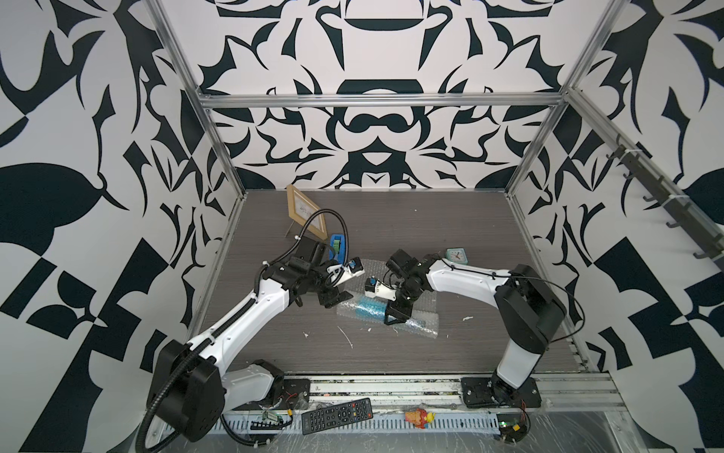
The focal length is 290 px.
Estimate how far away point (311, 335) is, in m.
0.86
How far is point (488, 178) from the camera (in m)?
1.23
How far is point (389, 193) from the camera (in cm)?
126.8
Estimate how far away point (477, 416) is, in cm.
72.8
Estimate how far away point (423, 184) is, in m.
1.26
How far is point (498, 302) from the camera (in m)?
0.48
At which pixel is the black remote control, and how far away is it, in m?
(347, 412), 0.717 m
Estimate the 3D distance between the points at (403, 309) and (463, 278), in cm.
26.0
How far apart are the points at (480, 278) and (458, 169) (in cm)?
74.5
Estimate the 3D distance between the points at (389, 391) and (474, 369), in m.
0.25
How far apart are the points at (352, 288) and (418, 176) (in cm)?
56.8
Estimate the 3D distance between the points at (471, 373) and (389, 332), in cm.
24.8
